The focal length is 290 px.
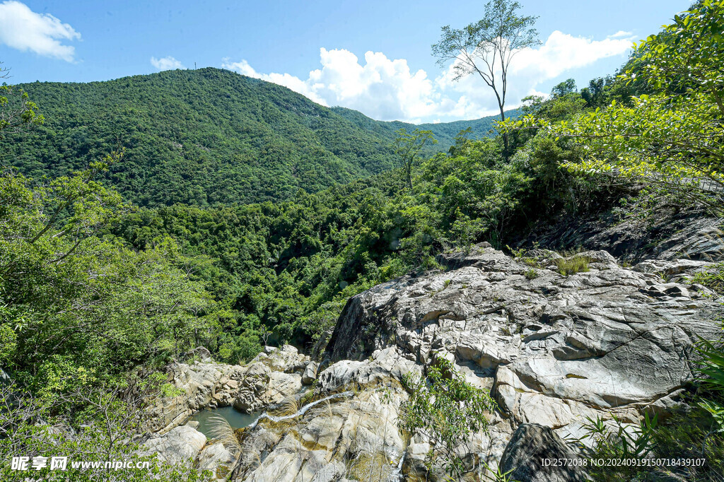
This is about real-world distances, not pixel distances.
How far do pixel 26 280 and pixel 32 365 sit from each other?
9.84 ft

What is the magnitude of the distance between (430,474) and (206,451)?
6.16 meters

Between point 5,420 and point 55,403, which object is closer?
point 5,420

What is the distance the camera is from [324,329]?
2741 centimetres

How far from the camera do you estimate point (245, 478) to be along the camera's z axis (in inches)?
210

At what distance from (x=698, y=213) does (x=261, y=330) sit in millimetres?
47815

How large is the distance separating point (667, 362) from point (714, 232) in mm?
5147

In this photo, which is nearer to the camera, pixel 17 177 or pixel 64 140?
pixel 17 177

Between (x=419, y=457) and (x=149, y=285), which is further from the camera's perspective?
(x=149, y=285)

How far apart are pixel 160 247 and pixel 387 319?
2412 centimetres

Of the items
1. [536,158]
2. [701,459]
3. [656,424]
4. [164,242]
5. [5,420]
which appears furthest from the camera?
[164,242]

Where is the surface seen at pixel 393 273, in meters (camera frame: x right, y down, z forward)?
(2.29, 2.39, 21.05)

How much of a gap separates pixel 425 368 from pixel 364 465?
3.50m

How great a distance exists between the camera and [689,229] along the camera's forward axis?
8289 millimetres

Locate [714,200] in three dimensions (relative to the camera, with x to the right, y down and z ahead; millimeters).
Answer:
(5483, -632, 4504)

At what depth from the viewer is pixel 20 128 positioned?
8.54 metres

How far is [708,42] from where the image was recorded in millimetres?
3215

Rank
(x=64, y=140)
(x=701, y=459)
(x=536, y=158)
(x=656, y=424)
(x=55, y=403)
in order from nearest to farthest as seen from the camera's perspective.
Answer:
(x=701, y=459), (x=656, y=424), (x=55, y=403), (x=536, y=158), (x=64, y=140)

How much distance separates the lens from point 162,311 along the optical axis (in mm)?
16234

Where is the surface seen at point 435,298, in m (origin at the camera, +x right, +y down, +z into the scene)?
(2.80, 2.18, 10.98)

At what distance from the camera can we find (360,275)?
2861 cm

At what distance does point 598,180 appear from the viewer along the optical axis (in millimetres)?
12078

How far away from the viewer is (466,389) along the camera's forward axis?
4.27 meters
